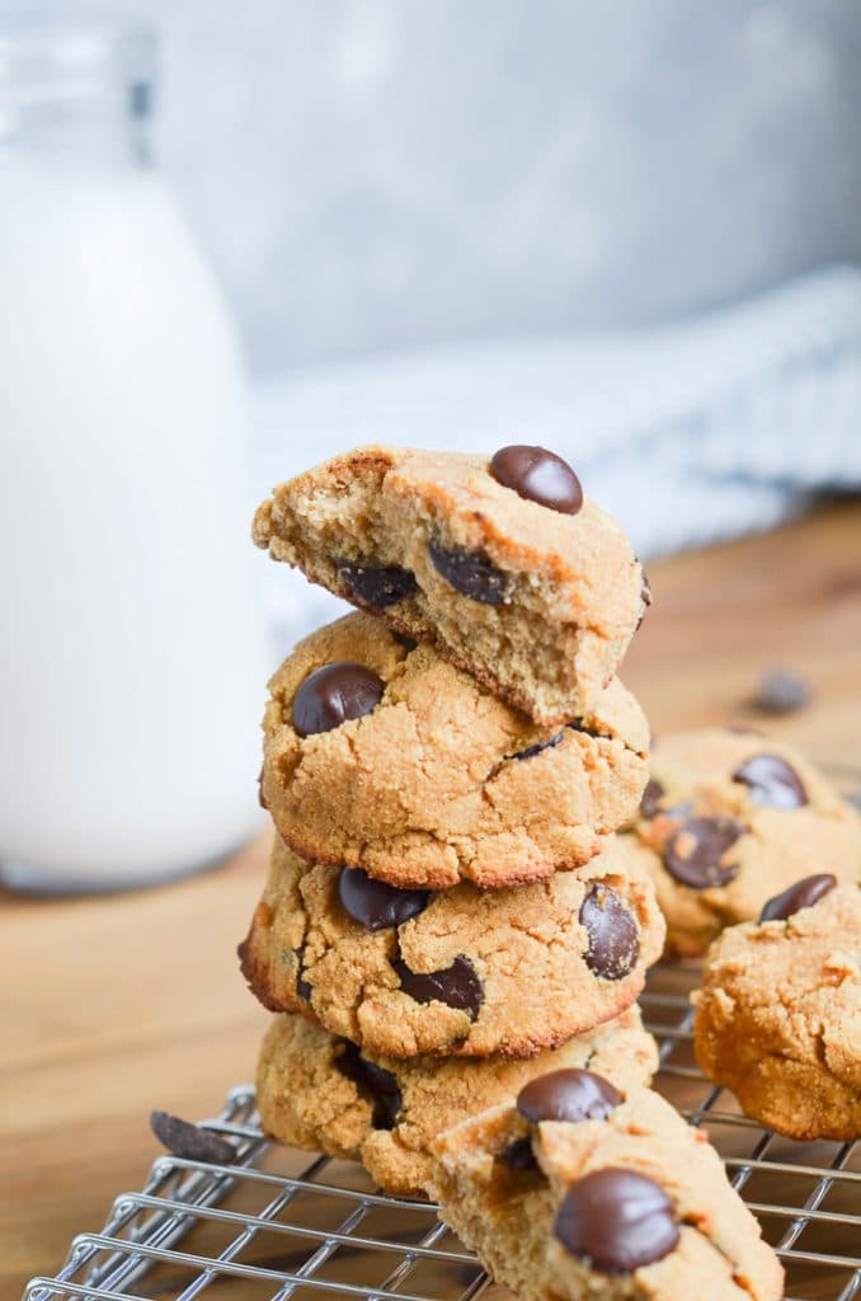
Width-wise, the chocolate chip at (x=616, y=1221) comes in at 1.3 centimetres.
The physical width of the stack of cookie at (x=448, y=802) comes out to 4.6 centimetres.
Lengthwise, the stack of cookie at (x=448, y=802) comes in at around 9.0 centimetres.
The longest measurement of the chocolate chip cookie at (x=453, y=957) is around 5.2 centimetres.
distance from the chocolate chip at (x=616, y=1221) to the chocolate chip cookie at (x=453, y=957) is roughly 5.2 centimetres
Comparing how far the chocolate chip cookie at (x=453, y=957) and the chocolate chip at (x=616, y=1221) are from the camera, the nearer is the chocolate chip.
